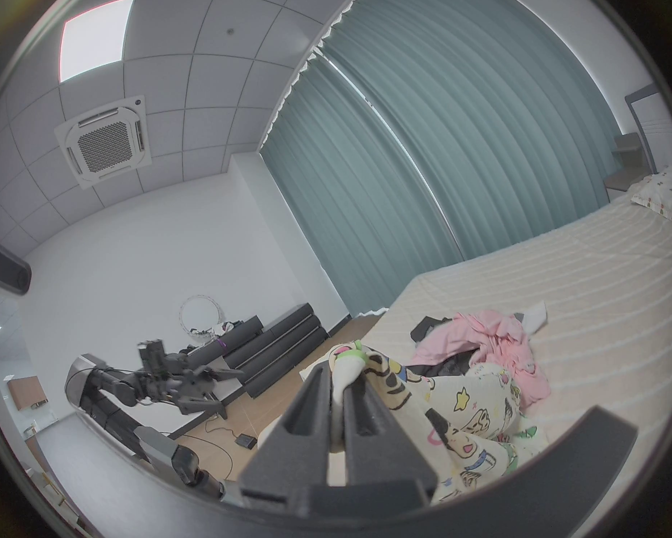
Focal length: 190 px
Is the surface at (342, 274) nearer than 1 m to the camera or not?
No.
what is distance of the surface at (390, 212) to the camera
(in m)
Roughly 1.63 m.
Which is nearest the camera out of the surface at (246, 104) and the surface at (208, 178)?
The surface at (246, 104).
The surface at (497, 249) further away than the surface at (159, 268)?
No.
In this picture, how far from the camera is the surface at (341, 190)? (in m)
Roughly 1.88 m.
